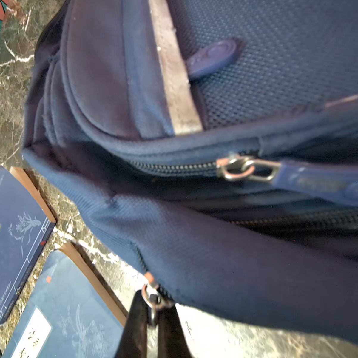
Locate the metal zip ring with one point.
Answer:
(149,297)

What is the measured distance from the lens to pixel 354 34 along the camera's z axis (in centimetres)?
7.3

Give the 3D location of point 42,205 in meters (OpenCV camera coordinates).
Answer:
(-0.190, 0.035, 0.254)

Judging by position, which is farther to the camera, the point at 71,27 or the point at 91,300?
the point at 91,300

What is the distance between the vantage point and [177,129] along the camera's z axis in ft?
0.25

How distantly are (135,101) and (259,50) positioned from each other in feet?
0.17

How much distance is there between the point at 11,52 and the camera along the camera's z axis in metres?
0.37

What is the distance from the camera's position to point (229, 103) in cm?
7.8

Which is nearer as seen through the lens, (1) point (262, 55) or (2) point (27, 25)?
(1) point (262, 55)

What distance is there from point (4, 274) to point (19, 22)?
17.76 inches

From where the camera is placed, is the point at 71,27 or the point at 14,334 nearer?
the point at 71,27

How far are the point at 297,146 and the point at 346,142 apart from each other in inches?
0.55

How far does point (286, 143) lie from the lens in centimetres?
7.1

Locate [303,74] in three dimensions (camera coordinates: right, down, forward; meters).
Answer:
(0.040, -0.032, 0.074)

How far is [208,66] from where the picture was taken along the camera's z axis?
83mm

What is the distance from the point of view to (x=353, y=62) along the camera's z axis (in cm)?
7.1

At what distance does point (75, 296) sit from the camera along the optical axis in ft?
0.67
